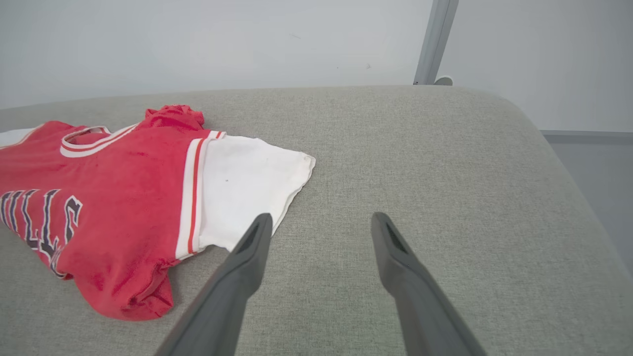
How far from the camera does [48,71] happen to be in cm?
52.9

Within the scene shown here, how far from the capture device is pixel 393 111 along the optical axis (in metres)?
0.349

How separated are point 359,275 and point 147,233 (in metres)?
0.180

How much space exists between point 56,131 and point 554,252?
22.53 inches

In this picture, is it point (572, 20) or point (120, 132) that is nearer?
point (120, 132)

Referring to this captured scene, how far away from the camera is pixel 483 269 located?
0.672ft

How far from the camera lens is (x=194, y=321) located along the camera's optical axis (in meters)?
0.061

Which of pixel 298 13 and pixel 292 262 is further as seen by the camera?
pixel 298 13

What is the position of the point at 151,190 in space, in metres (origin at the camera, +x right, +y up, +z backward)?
(-0.151, -0.011, -0.223)

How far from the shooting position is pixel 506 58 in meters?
0.546

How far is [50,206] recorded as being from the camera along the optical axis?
0.211m

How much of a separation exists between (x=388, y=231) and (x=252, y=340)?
15.6cm

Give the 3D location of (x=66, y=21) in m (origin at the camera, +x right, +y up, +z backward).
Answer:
(-0.488, 0.307, -0.451)

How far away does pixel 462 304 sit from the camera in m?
0.189

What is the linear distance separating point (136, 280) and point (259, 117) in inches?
9.38

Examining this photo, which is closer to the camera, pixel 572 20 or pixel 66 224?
pixel 66 224

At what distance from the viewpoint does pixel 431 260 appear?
211mm

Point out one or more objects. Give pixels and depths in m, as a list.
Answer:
- garment [124,187]: 0.217 m
- grey post [435,45]: 0.515 m
- pale wall [198,40]: 0.489 m
